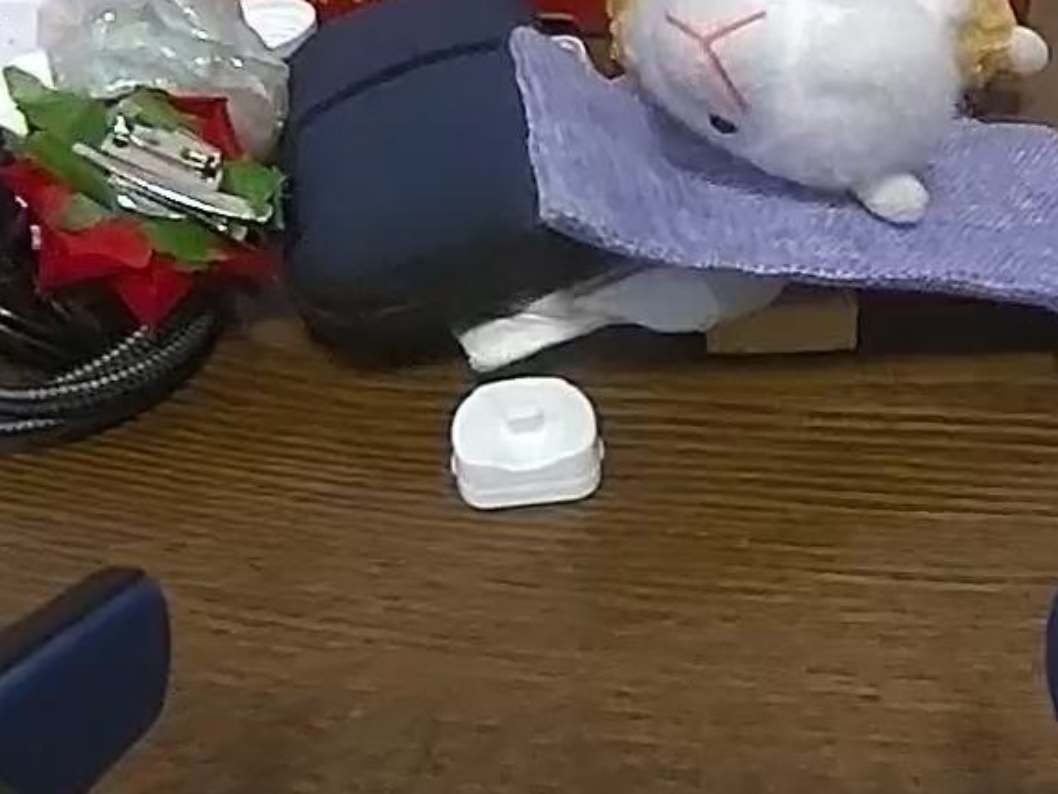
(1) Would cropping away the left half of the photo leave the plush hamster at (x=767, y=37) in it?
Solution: yes
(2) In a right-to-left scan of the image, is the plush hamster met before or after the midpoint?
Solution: before
